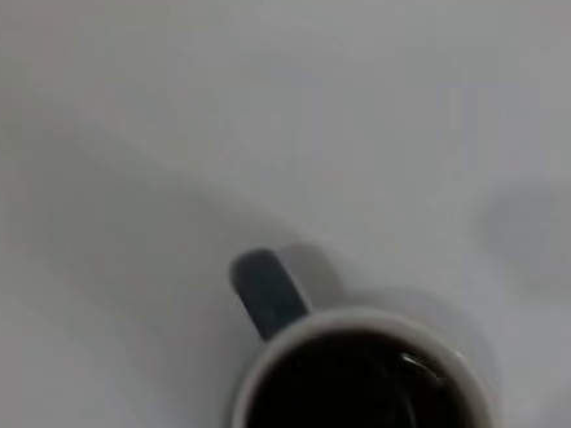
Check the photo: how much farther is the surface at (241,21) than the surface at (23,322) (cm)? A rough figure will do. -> 5 cm farther.
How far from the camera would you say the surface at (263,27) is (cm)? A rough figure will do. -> Depth: 37 cm.
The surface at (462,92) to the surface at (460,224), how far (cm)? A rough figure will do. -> Around 6 cm, point to point.
